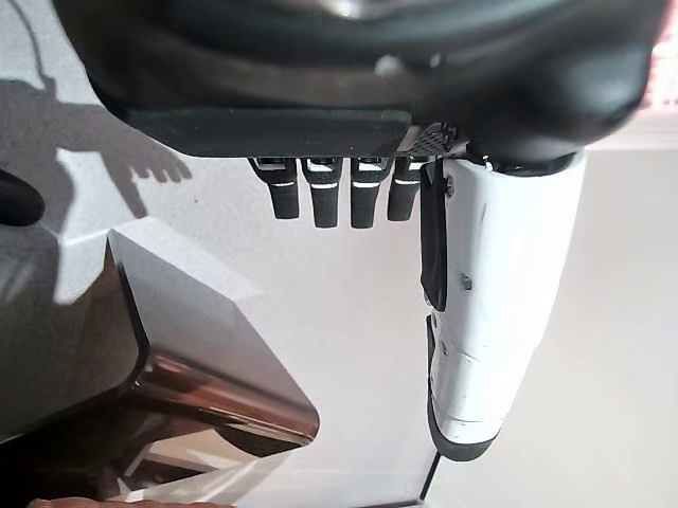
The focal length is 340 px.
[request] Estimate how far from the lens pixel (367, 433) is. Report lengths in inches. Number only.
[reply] 48.1
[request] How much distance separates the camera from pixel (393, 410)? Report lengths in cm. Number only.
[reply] 133.0
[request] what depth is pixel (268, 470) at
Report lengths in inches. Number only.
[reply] 35.5
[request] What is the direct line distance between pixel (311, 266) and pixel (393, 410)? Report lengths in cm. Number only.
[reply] 79.8
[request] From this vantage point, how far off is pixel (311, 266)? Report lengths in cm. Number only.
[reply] 84.9
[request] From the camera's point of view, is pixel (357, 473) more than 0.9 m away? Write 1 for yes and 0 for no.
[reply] 1
